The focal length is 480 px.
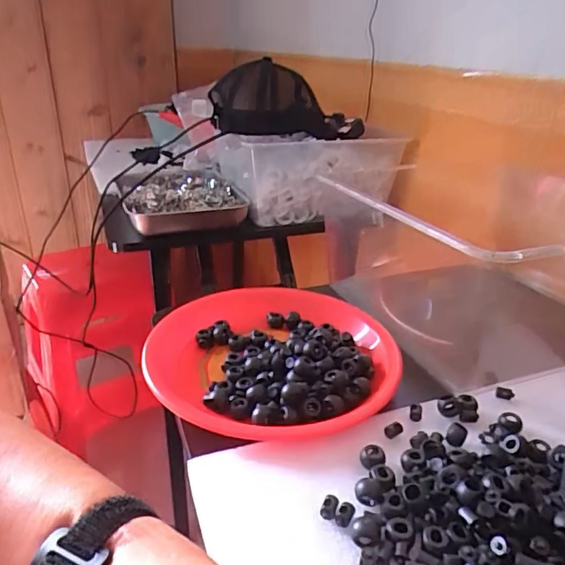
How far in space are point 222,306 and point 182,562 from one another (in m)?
0.329

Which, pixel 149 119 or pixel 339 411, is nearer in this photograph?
pixel 339 411

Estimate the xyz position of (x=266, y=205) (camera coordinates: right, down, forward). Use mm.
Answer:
(-26, -127, 799)

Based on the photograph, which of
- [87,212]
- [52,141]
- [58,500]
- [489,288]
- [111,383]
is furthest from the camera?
[87,212]

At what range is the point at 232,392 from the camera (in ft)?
1.337

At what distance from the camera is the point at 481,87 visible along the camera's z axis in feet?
2.443

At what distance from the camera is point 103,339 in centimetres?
143.6

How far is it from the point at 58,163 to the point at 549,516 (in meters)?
1.480

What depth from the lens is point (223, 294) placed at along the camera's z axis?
0.531 meters

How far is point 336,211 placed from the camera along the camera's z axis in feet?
2.752

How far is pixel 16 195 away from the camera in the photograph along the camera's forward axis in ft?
4.716

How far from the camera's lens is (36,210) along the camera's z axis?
150.0 cm

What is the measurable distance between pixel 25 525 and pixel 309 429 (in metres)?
0.194

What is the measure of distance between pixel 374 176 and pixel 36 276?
83.2 cm

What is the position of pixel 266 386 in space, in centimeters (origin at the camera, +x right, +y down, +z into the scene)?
(-1.3, 8.7, 40.6)

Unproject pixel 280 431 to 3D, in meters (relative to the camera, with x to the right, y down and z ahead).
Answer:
(-0.001, 0.111, 0.360)

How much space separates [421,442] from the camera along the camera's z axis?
357mm

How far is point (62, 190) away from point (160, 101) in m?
0.496

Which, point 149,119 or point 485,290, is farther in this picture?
point 149,119

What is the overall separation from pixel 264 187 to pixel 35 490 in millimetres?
608

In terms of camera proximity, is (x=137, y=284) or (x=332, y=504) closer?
(x=332, y=504)

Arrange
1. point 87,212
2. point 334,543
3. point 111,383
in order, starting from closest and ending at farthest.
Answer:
point 334,543 → point 111,383 → point 87,212

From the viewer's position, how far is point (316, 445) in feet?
1.166
